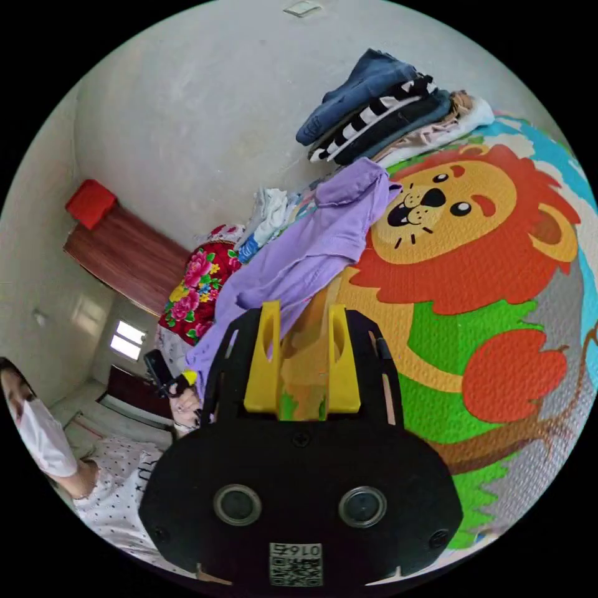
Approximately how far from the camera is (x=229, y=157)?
76.5 cm

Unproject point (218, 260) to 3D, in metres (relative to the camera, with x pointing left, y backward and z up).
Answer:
(0.560, -1.101, 0.294)

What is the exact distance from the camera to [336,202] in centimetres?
36.9

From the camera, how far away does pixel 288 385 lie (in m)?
0.294

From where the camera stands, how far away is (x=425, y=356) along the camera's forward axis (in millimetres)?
150

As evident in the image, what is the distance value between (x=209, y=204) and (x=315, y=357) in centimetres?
139.2

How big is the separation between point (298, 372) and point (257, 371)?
23.9 centimetres

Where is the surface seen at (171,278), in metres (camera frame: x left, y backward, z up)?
(1.344, -1.522, 0.266)

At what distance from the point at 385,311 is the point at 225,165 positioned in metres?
1.191

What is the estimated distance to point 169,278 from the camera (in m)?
1.503

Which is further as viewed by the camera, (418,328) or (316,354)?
(316,354)

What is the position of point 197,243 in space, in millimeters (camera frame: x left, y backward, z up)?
(921, -1346, 530)

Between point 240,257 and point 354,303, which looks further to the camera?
point 240,257

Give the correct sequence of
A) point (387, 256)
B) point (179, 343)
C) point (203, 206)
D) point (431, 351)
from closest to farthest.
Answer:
point (431, 351) → point (387, 256) → point (179, 343) → point (203, 206)

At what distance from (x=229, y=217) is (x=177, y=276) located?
35.86 inches

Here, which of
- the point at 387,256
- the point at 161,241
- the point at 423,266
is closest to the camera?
the point at 423,266

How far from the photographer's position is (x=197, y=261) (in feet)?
3.820

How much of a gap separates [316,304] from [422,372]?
227 millimetres

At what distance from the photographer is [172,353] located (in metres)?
0.907

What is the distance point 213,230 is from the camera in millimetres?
1243

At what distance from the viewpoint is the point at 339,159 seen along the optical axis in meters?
0.429

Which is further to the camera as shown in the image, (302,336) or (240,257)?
(240,257)

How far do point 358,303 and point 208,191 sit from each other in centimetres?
132.9
